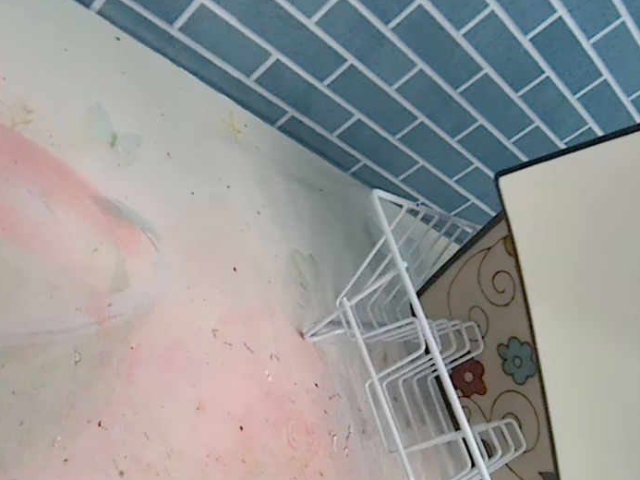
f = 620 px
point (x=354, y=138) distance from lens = 0.71 m
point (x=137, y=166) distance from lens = 0.44 m
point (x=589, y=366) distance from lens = 0.31 m
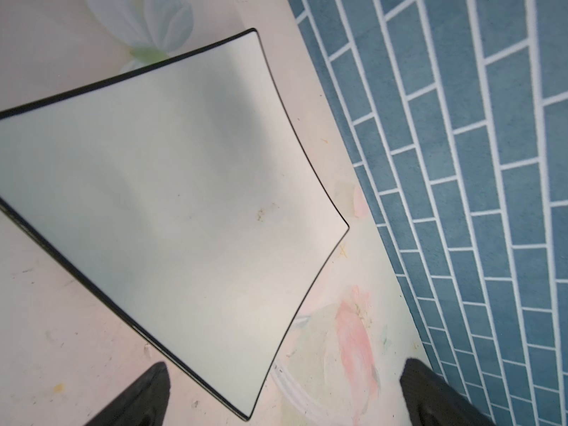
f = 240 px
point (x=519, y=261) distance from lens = 0.36 m
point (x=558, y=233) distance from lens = 0.32 m
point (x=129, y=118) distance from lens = 0.18 m
